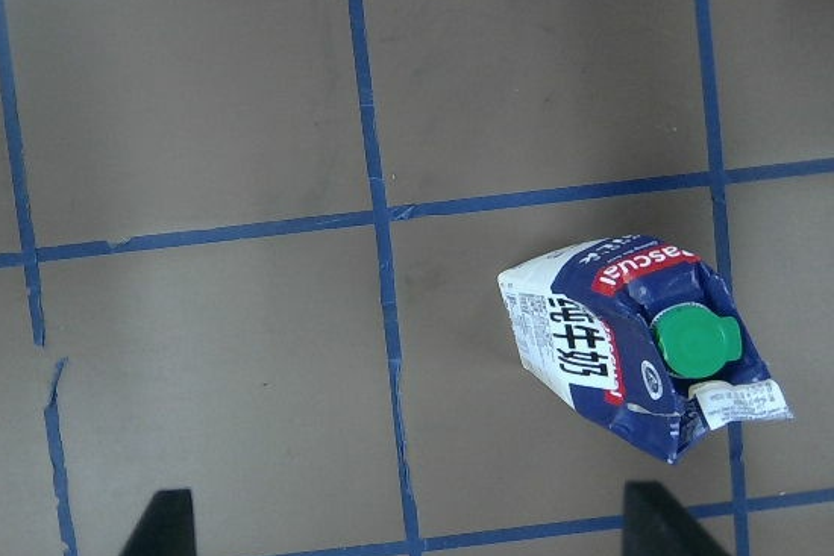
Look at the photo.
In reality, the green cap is 0.034 meters wide.
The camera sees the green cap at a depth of 0.302 meters.
